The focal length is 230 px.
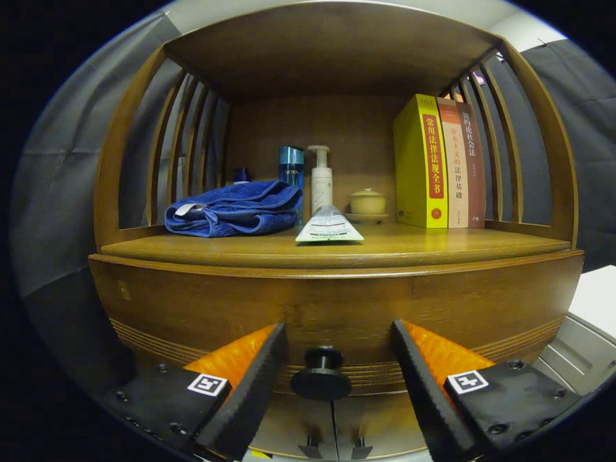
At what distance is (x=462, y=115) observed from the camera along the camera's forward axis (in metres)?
0.293

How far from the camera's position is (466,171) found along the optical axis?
0.303m

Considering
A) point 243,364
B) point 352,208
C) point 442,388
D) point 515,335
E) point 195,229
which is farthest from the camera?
point 352,208

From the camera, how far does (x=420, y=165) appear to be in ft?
1.088

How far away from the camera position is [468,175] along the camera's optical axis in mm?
304

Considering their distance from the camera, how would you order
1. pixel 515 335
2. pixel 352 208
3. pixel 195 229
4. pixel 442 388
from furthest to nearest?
pixel 352 208 > pixel 195 229 > pixel 515 335 > pixel 442 388

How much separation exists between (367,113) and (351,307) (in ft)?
1.705

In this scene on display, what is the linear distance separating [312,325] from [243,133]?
0.534m

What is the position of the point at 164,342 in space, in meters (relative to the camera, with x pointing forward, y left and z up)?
(0.168, 0.149, -0.122)

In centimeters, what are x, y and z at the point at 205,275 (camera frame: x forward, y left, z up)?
(15.1, 7.5, -3.5)

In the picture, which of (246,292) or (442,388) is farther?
(246,292)

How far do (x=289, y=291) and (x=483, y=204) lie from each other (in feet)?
1.186

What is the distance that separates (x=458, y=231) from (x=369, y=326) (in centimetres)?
21.6

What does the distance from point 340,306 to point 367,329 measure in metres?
0.029

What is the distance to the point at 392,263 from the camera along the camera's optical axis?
14.4cm

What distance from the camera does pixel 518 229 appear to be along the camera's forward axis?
22.3 centimetres

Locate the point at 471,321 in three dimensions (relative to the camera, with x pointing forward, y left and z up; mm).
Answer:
(133, -125, -82)

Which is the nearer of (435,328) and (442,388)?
(442,388)

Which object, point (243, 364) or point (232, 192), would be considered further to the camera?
point (232, 192)

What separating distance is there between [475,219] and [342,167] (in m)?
0.309

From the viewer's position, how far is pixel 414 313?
0.450ft

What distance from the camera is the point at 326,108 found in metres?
0.484

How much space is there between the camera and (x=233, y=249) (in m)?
0.180
